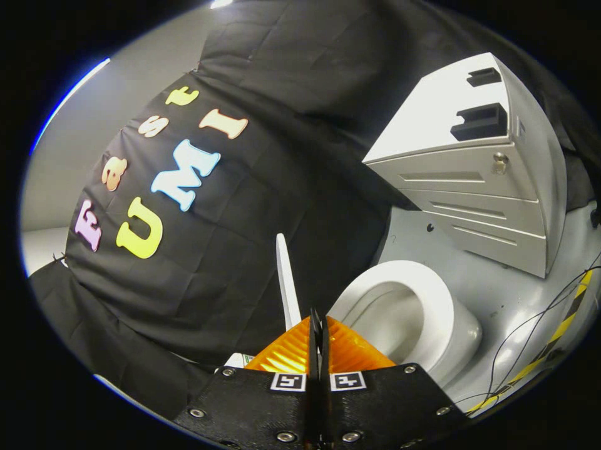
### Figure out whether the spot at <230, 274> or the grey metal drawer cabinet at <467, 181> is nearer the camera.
grey metal drawer cabinet at <467, 181>

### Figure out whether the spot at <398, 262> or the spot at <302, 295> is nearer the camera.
spot at <398, 262>

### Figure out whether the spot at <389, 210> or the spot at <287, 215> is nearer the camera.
spot at <287, 215>

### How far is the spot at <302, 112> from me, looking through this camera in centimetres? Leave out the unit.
102.2

